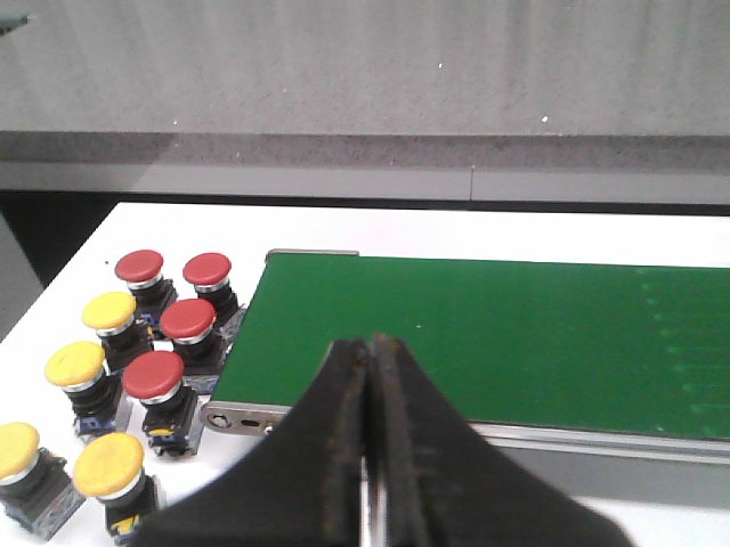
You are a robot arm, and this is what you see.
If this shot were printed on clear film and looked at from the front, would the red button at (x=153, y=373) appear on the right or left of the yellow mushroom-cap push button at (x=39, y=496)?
Right

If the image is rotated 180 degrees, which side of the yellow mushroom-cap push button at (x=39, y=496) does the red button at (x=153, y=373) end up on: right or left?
Left

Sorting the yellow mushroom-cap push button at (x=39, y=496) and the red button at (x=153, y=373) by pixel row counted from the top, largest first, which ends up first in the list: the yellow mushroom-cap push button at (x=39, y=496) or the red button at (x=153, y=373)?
The yellow mushroom-cap push button

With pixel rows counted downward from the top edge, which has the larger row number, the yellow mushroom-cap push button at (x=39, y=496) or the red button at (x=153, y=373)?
The yellow mushroom-cap push button

